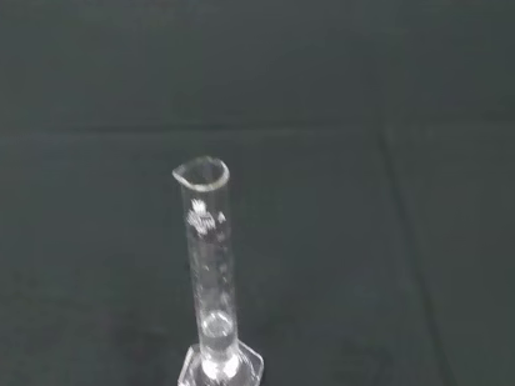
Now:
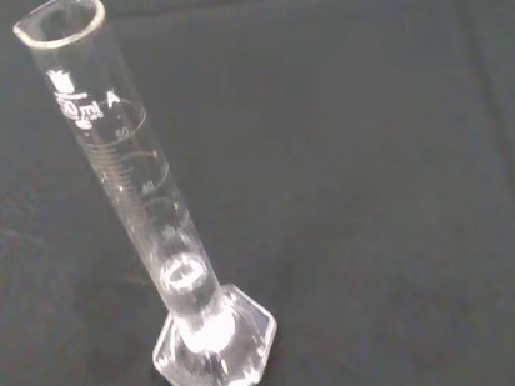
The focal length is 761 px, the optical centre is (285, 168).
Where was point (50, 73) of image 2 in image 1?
[193, 200]
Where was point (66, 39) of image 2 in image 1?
[208, 185]
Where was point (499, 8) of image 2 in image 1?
[409, 157]
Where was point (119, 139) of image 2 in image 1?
[218, 240]
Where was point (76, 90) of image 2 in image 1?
[205, 212]
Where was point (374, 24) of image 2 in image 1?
[323, 157]
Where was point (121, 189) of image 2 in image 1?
[207, 268]
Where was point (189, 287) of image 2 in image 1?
[223, 333]
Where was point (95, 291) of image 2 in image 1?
[130, 334]
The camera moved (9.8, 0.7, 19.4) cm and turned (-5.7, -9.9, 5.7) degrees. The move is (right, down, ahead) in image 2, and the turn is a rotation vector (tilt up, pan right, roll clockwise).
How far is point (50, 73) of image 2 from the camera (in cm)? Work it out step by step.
In image 1: (193, 200)
Lens distortion: small
With the camera's turn undone = (193, 200) rotated by (5.7, 9.9, -5.7) degrees = (325, 127)
Shift in x = 325 - 50 = 275 px
Pixels from centre = 325 - 285 = 40 px
Depth = (focal length * move right - pixels from centre * move ahead) / shift = (761 * 9.8 - 40 * 19.4) / 275 = (7457.8 - 776) / 275 = 6681.8 / 275 = 24.3 cm
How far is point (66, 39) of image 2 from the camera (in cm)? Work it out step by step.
In image 1: (208, 185)
Lens distortion: small
With the camera's turn undone = (208, 185) rotated by (5.7, 9.9, -5.7) degrees = (338, 110)
Shift in x = 338 - 66 = 272 px
Pixels from centre = 338 - 285 = 53 px
Depth = (focal length * move right - pixels from centre * move ahead) / shift = (761 * 9.8 - 53 * 19.4) / 272 = (7457.8 - 1028.2) / 272 = 6429.6 / 272 = 23.6 cm
